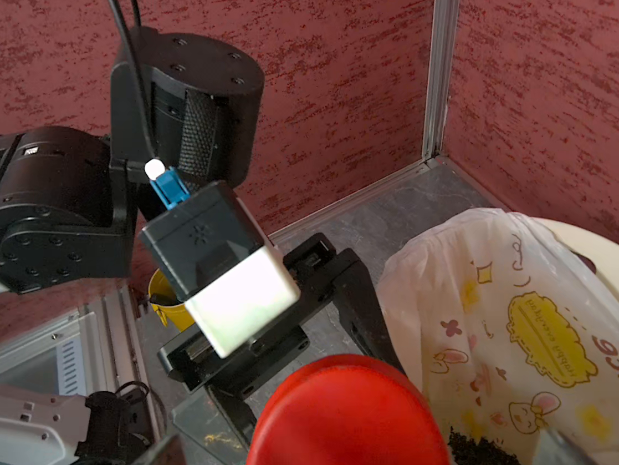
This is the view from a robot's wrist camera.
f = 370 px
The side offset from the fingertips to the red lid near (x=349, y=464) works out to 0.3 centimeters left.
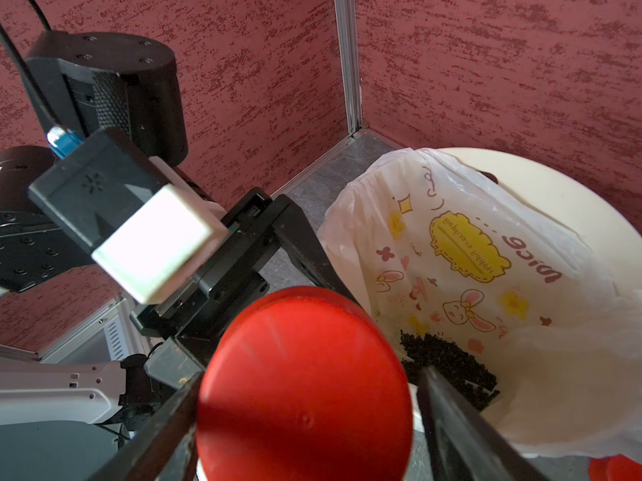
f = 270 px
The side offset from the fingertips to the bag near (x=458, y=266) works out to 19.4 centimeters right.
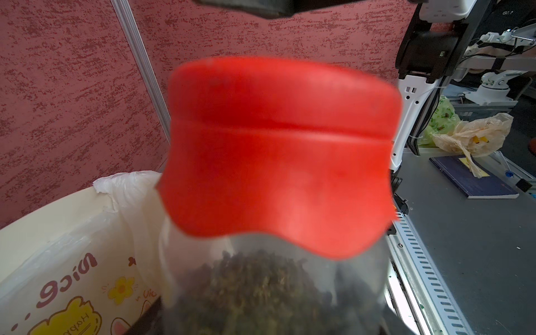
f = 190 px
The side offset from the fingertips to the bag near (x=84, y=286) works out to 23.3 centimeters left.
